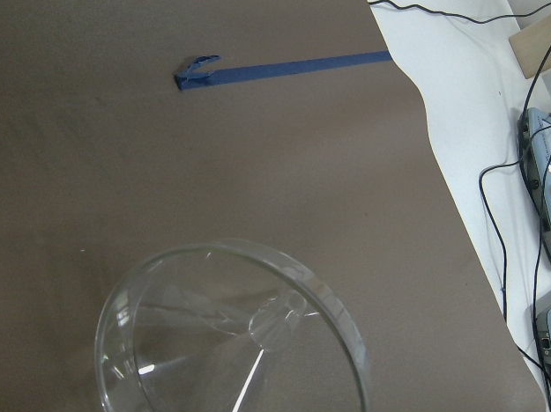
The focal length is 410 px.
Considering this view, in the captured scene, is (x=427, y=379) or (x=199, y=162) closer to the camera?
(x=199, y=162)

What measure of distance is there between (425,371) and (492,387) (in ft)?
0.28

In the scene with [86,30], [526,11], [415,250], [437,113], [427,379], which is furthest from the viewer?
[526,11]

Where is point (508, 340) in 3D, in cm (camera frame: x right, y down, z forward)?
(20.9, 12.1, 36.6)

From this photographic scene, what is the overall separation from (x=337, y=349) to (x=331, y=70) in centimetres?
21.0

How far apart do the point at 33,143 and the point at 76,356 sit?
3.88 inches

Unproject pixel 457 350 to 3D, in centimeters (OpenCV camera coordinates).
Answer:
(14.5, 11.5, 32.5)

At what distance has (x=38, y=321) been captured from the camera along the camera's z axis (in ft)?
0.57

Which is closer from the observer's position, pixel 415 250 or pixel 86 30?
pixel 86 30

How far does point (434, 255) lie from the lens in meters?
0.34

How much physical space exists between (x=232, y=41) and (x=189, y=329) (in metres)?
0.19

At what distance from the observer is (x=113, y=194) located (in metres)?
0.20

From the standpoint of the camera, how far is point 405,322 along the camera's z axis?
0.987 feet

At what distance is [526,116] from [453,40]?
0.19 m

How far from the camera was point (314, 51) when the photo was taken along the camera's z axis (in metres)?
0.32

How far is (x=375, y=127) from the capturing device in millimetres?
338

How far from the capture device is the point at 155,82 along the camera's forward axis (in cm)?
23.6

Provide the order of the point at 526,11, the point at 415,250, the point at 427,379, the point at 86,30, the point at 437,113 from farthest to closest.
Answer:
the point at 526,11 → the point at 437,113 → the point at 415,250 → the point at 427,379 → the point at 86,30

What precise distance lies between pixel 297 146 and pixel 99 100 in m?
0.13

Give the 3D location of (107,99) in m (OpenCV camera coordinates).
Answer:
(-0.089, -0.057, 0.217)

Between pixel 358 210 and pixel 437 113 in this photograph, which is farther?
pixel 437 113

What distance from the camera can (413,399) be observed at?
28.5 centimetres

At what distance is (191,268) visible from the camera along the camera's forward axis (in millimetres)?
222
